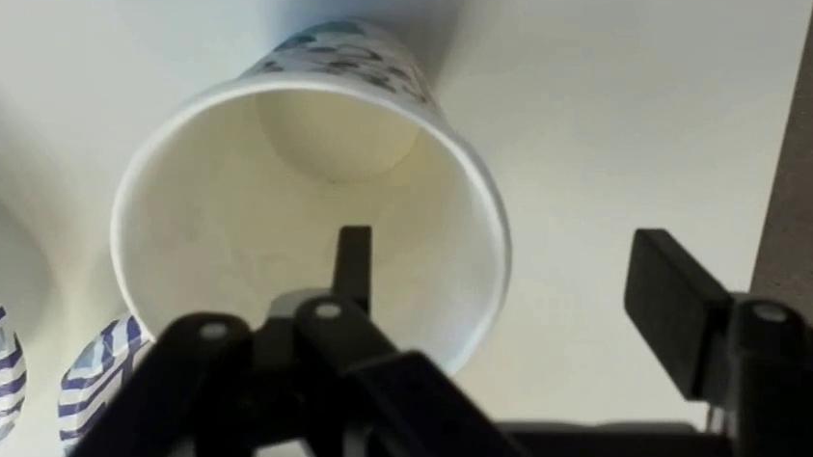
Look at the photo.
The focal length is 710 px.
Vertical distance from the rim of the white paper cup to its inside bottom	11.5 centimeters
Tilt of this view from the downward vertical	30°
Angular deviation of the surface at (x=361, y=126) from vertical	88°
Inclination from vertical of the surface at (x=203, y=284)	5°
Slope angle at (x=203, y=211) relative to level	86°
